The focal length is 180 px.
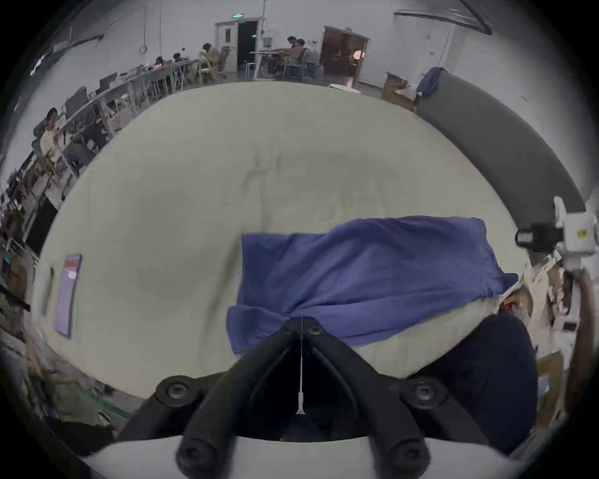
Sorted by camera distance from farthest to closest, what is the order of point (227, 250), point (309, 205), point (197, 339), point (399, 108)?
point (399, 108) > point (309, 205) > point (227, 250) > point (197, 339)

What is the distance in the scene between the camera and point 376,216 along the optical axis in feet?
0.96

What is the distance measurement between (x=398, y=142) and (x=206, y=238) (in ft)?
2.16

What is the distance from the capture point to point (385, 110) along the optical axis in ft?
2.57

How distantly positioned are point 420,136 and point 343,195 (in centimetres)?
72.6

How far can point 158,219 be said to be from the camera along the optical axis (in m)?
0.23

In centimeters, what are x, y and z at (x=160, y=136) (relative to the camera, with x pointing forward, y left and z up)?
(37.7, 43.3, 32.2)

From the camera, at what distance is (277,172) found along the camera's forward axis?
12.41 inches

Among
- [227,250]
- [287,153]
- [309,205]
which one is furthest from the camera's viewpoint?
[287,153]

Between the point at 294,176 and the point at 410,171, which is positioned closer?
the point at 294,176

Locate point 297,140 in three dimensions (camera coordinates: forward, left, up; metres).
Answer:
(0.394, 0.005, 0.245)

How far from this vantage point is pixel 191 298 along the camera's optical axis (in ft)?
0.59

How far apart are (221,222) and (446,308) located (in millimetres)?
394

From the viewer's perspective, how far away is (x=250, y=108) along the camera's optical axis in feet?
1.66

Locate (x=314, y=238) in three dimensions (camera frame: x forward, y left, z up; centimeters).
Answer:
(24.7, -2.1, 0.3)

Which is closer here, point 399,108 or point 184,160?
point 184,160

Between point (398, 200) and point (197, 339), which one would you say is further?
point (398, 200)

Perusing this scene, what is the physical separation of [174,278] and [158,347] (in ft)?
0.30

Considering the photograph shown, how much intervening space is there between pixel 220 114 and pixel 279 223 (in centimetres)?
51.4

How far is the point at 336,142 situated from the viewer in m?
0.42

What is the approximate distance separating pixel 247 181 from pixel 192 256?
160 mm

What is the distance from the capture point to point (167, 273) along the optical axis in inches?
7.49

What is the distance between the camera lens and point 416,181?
0.39m
